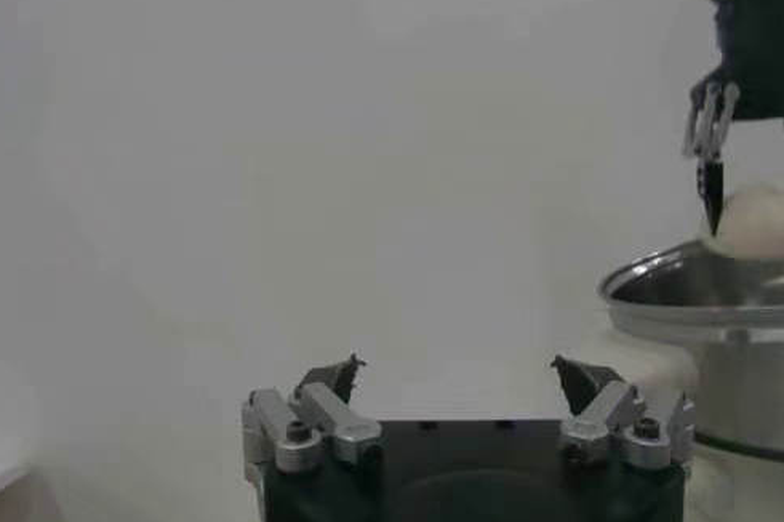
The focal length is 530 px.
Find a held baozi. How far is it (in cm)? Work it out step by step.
Location: (760, 223)
Opposite edges: (760, 181), (760, 258)
Size in the image = 258 - 181 = 77 px
Real size ≈ 5.8 cm
Depth = focal length × real size / size in the image = 530 × 5.8 / 77 = 39.9 cm
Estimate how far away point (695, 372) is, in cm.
25.9
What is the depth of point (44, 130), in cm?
59.9
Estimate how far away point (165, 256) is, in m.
0.627
